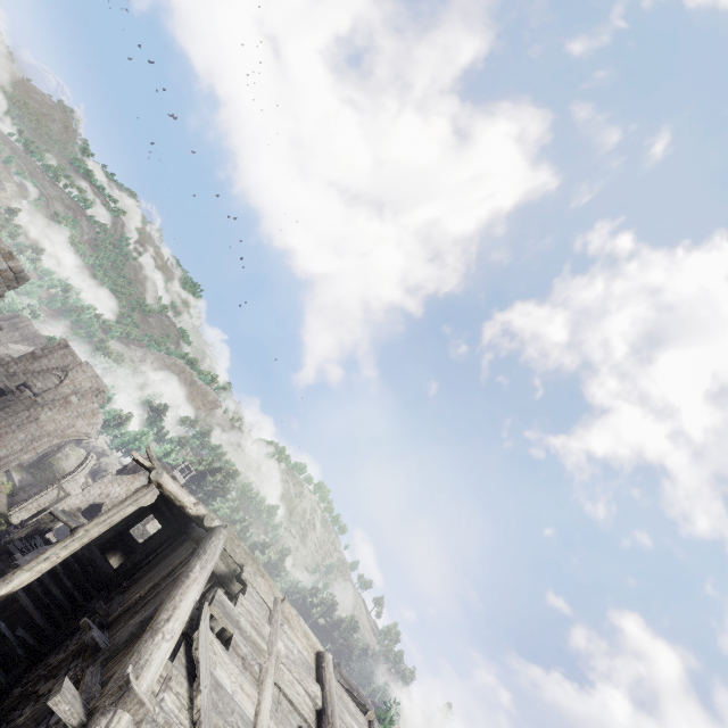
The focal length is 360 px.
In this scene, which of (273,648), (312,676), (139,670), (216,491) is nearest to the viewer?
(139,670)

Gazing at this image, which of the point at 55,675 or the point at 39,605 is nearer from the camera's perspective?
the point at 55,675

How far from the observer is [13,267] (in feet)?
48.2

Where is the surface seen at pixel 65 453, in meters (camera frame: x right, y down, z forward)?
(-45.83, 13.71, 55.88)

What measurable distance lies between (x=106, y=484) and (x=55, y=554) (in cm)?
3099

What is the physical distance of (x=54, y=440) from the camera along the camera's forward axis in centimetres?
3247

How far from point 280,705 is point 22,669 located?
6879 mm

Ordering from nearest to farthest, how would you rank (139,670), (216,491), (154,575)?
(139,670) < (154,575) < (216,491)

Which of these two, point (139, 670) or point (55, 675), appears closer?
point (139, 670)

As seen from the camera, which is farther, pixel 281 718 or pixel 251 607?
pixel 251 607

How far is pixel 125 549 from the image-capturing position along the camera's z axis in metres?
14.2

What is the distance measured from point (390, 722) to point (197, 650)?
35135mm

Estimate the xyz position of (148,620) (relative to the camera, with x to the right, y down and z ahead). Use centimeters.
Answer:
(-405, 482, 684)

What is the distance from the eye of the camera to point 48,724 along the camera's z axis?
5445mm

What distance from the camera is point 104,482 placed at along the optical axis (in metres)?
33.5

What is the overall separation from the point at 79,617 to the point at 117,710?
28.5 ft

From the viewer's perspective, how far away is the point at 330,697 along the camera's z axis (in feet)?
29.0

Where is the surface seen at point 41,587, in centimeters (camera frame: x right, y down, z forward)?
(-995, 689, 1123)

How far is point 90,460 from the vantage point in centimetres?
3328

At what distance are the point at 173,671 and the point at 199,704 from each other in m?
0.63

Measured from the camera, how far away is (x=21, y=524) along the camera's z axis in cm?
2423

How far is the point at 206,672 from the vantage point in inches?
243

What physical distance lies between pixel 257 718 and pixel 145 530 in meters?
35.3
